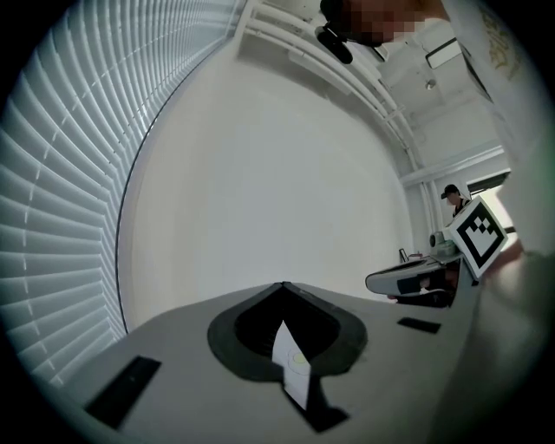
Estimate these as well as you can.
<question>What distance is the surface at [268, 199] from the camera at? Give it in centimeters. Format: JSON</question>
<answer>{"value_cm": 59.1}</answer>
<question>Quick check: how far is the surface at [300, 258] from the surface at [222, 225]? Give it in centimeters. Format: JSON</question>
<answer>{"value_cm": 38.3}</answer>
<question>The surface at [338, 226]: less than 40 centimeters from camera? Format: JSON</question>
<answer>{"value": false}</answer>
